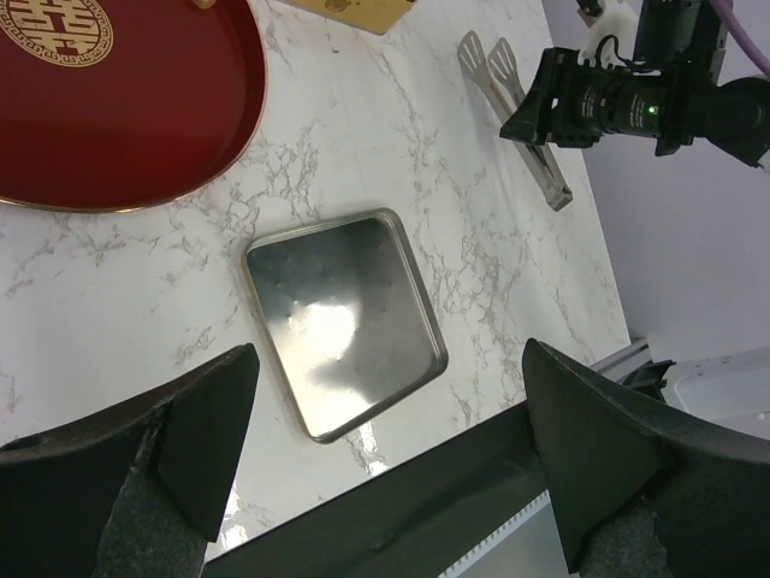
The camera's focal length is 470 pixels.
measured fingertip distance to the red dish at x=132, y=101: 0.328 metres
